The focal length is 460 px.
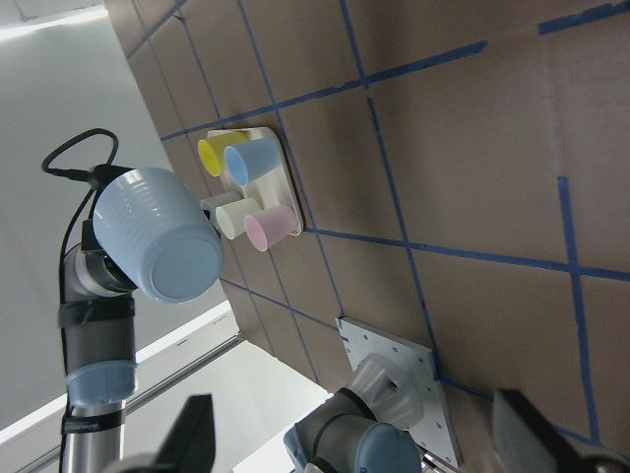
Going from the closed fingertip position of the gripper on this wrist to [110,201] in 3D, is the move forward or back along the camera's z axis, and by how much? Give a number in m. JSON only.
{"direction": "forward", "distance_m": 0.219}

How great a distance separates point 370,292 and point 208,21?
57.6cm

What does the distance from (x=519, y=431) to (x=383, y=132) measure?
518 millimetres

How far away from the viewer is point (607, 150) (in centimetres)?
39.7

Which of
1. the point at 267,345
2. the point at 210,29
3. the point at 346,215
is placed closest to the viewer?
the point at 346,215

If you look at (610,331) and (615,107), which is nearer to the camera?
(615,107)

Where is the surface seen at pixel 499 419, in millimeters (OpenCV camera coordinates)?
(57, 57, 142)

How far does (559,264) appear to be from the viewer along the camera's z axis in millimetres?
485

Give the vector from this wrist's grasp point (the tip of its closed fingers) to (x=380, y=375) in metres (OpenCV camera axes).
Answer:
(0.101, 0.191, 0.657)

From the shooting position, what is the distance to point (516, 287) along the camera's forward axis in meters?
0.544

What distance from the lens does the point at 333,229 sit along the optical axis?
32.12 inches

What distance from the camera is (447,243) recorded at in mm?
605

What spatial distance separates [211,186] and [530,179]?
35.32 inches

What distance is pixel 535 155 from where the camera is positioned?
1.483 ft

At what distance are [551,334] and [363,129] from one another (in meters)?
0.350

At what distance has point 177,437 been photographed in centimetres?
11.9

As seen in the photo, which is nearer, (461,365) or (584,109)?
(584,109)

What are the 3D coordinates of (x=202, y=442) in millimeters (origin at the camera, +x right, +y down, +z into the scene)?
(-33, 59, 130)

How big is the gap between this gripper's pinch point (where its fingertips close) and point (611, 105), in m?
0.361

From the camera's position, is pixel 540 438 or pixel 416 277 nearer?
pixel 540 438

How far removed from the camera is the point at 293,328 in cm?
118.5

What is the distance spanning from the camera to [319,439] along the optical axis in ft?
2.313

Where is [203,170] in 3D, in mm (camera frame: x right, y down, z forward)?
(-299, -172, 1205)

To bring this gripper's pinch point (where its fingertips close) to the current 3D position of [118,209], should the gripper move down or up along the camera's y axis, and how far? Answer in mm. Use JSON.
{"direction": "up", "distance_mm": 80}

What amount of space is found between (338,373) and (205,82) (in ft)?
2.364

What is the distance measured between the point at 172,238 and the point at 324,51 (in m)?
0.392

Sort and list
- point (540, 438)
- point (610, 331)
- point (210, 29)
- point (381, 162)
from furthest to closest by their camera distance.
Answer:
point (210, 29) → point (381, 162) → point (610, 331) → point (540, 438)
